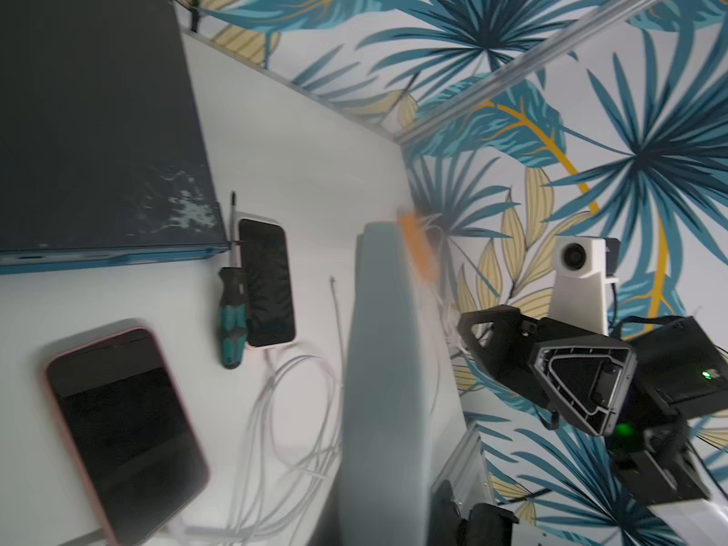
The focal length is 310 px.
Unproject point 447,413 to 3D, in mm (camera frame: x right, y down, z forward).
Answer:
(193, 299, 690)

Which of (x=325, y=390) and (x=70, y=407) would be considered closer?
(x=70, y=407)

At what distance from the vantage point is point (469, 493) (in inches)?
26.81

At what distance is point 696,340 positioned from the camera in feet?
0.759

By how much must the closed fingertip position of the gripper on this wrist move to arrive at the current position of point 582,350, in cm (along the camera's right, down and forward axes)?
(15.8, 0.3, 12.4)

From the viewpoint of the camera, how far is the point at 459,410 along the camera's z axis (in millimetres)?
738

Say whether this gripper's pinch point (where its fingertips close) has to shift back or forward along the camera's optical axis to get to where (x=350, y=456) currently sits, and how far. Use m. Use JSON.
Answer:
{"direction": "back", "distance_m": 0.031}

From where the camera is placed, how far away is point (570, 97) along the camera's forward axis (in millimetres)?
616

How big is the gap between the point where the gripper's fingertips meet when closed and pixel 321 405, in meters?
0.350

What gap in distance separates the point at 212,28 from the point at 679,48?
0.773 meters

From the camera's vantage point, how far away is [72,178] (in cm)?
23.8

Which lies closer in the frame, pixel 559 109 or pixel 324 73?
pixel 324 73

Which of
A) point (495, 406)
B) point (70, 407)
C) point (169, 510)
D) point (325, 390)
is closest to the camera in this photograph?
point (70, 407)

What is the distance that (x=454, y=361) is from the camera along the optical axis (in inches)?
32.24

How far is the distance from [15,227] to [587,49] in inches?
34.41

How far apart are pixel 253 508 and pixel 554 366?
0.320 metres

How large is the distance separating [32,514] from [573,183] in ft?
2.770

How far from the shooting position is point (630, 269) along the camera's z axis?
1.880 feet

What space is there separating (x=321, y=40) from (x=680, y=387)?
1.953 ft

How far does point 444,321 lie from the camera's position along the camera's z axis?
77.4 centimetres

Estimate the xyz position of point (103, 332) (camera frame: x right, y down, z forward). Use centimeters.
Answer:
(-21.6, 4.6, 26.5)

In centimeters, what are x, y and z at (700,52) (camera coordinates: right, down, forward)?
(58.4, -35.8, 49.9)

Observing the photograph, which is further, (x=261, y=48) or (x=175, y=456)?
(x=261, y=48)

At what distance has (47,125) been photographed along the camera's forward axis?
233mm

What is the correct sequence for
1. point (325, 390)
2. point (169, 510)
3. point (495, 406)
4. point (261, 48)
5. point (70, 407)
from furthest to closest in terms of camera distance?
point (495, 406), point (261, 48), point (325, 390), point (169, 510), point (70, 407)

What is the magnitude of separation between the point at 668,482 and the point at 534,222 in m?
0.513

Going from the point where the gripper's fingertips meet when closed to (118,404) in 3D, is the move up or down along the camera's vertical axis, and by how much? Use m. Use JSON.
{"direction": "down", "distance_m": 0.049}
